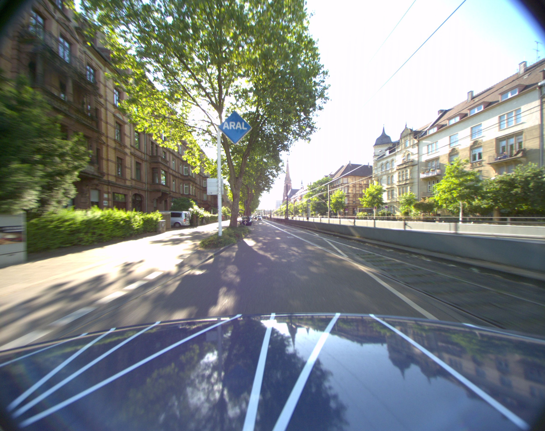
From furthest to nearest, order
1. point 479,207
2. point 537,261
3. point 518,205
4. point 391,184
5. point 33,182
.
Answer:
point 391,184 > point 479,207 > point 518,205 > point 33,182 > point 537,261

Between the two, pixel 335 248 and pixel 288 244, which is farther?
pixel 288 244

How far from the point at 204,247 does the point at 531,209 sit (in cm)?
3428

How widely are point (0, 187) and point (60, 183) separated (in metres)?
2.48

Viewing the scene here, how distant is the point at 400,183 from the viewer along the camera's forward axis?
41.9 metres

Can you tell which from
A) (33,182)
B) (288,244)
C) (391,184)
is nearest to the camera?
(33,182)

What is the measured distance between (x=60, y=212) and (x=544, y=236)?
71.4 ft

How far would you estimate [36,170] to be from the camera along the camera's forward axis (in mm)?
6301

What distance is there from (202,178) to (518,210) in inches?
2216

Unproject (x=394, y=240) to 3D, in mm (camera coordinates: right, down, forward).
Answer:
(5266, 995, 8309)

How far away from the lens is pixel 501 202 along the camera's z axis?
2011 cm

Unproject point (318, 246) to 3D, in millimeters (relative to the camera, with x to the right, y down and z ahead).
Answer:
(2357, 1492, 9977)

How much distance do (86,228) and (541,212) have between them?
131 feet

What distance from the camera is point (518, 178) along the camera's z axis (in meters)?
19.3

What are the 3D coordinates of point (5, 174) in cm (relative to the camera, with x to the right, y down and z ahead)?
(-754, -121, 538)

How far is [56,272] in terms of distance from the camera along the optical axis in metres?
5.62

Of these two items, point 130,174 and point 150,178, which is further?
point 150,178

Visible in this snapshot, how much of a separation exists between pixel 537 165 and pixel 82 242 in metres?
42.1

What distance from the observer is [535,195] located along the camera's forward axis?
18.5 m

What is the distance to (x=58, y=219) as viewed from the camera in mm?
7241

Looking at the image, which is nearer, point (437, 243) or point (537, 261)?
point (537, 261)

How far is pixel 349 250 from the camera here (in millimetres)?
8666

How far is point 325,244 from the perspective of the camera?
34.1 ft
